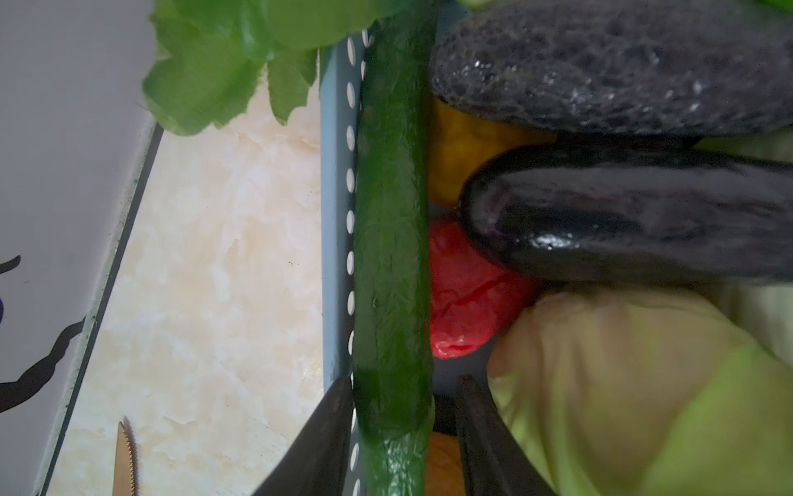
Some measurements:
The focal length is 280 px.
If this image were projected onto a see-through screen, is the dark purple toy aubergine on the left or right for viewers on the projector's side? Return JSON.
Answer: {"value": "right"}
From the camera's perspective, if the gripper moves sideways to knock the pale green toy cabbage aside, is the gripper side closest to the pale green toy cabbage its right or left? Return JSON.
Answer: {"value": "right"}
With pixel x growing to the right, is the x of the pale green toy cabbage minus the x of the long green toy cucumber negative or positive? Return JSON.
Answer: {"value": "positive"}
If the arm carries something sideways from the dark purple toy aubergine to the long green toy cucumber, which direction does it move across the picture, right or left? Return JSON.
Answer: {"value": "left"}
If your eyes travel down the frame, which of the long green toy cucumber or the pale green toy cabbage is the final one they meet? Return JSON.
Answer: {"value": "the pale green toy cabbage"}
